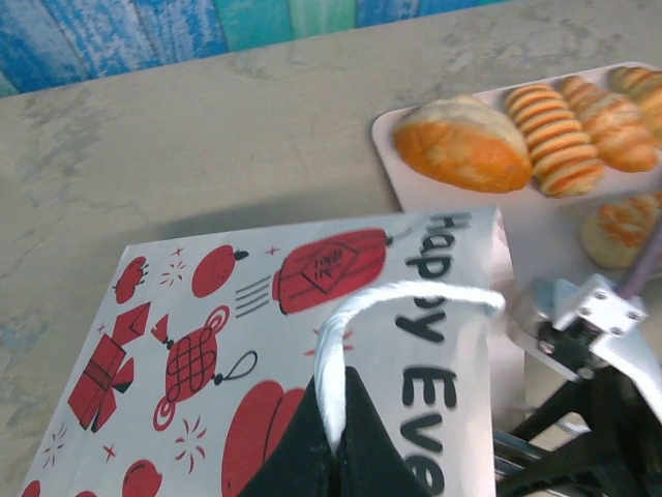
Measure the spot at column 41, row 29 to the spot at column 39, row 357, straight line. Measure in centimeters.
39.5cm.
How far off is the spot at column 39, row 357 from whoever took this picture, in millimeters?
366mm.
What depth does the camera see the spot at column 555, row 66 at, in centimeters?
52.8cm.
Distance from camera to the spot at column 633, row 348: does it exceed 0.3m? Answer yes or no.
No.
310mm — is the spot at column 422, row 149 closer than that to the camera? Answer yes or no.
No.
